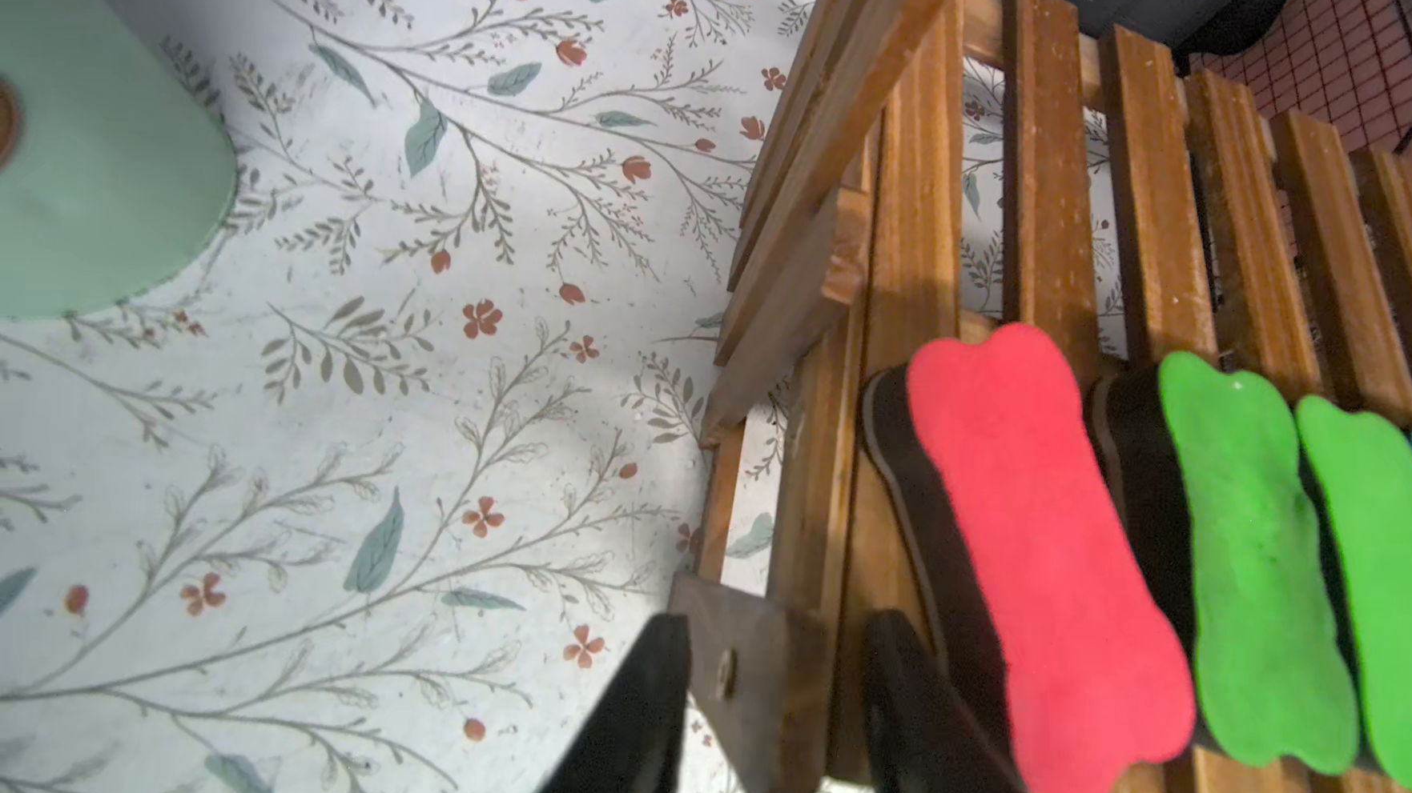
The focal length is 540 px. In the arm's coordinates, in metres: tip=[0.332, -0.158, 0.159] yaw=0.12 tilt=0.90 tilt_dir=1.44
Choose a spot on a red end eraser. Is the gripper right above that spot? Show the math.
Red end eraser: at (1048, 544)
Spot straight below the gripper: (768, 638)
Offset right in the image ≈ 0.043 m
Offset up in the image ≈ 0.014 m
Image right, in the arm's axes = (cos(yaw), sin(yaw)) = (cos(0.12), sin(0.12)) = (0.993, 0.120)
Image up, in the arm's axes = (-sin(yaw), cos(yaw)) = (-0.120, 0.993)
Move = offset right * image right + offset up * image up = 0.043 * (0.993, 0.120) + 0.014 * (-0.120, 0.993) = (0.041, 0.019) m
Target = tip + move = (0.332, -0.158) + (0.041, 0.019) = (0.373, -0.139) m
Length of the move = sqrt(0.041^2 + 0.019^2) = 0.045 m
Lined up (within 0.02 m)? 0.045 >= 0.02, so no
